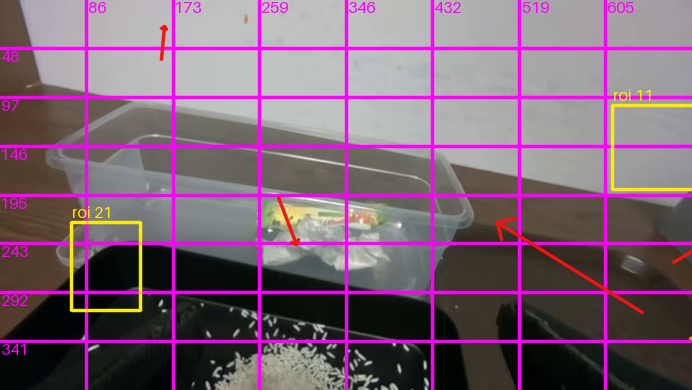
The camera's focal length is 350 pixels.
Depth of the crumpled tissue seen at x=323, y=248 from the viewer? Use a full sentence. The crumpled tissue seen at x=323, y=248 has a depth from the camera of 289 millimeters.
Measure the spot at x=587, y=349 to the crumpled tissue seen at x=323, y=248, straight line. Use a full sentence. As the crow flies, the spot at x=587, y=349 to the crumpled tissue seen at x=323, y=248 is 234 millimeters.
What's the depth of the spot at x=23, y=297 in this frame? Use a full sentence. The camera is separated from the spot at x=23, y=297 by 262 millimeters.
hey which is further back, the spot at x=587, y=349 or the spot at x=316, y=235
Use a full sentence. Between the spot at x=587, y=349 and the spot at x=316, y=235, the one lying at greater depth is the spot at x=316, y=235.
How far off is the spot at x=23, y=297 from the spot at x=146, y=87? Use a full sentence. The segment joining the spot at x=146, y=87 and the spot at x=23, y=297 has a length of 431 millimeters.
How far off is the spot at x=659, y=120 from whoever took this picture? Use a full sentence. Judging by eye, the spot at x=659, y=120 is 555 millimeters from the camera.
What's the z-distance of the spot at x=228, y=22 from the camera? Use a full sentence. From the lens, the spot at x=228, y=22 is about 532 millimeters away.
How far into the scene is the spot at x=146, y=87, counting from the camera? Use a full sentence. Relative to the camera, the spot at x=146, y=87 sits at a depth of 591 millimeters.
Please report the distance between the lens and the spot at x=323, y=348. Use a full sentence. The spot at x=323, y=348 appears at a camera distance of 269 millimeters.
